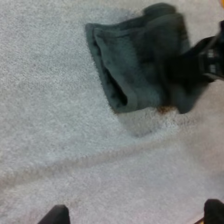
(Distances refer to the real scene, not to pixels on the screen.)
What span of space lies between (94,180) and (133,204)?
73mm

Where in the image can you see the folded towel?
(130,70)

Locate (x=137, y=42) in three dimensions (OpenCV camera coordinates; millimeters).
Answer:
(39, -109, 447)

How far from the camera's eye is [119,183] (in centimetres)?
40.6

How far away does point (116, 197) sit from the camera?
399 mm

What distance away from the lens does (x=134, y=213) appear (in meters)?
0.410

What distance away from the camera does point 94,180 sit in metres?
0.389

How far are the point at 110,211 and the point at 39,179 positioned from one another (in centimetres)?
10.9

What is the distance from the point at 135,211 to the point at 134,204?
0.010 m

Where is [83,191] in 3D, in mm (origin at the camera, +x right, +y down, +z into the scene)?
(-37, 106, 379)

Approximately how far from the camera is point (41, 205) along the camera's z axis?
35.1 centimetres

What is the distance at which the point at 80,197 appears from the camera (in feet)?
1.230

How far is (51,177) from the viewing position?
0.363 m

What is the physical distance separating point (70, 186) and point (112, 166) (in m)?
0.067

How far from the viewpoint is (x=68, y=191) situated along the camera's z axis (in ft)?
1.214
